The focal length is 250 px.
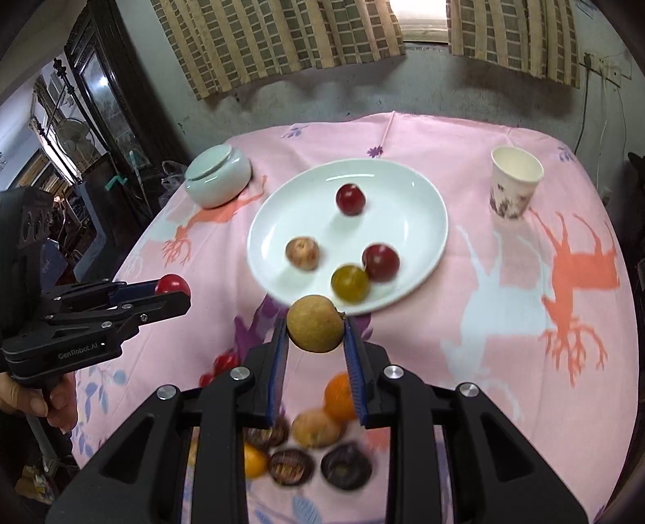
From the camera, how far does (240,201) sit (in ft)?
1.429

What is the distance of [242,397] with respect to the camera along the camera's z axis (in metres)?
0.068

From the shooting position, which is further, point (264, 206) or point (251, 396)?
point (264, 206)

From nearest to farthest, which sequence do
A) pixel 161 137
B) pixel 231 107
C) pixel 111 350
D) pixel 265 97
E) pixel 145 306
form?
pixel 111 350
pixel 145 306
pixel 265 97
pixel 231 107
pixel 161 137

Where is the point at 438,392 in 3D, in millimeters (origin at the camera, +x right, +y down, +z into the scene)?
(38, 43, 69)

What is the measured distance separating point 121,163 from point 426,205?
183.1cm

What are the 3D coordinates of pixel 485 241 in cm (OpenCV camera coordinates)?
(20.0, -2.5, 26.2)

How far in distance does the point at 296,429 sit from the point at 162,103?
1.623 meters

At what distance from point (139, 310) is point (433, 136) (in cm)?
49.4

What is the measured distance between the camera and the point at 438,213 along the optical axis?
278mm

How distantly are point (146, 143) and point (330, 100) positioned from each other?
39.79 inches

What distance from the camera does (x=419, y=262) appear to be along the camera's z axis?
0.264 m

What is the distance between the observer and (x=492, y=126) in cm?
37.5

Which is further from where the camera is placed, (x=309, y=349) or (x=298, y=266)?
(x=298, y=266)

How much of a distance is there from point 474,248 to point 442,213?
0.058 meters

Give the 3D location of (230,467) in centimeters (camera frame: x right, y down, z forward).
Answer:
(-2.0, 4.5, 3.9)

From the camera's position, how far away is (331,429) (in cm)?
18.0

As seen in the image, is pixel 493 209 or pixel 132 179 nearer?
pixel 493 209

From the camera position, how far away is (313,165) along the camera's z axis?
0.421m

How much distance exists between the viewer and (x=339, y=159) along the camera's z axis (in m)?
0.416

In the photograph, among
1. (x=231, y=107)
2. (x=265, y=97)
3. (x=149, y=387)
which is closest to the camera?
(x=149, y=387)

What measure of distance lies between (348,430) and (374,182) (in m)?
0.323

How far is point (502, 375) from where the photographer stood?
0.177m
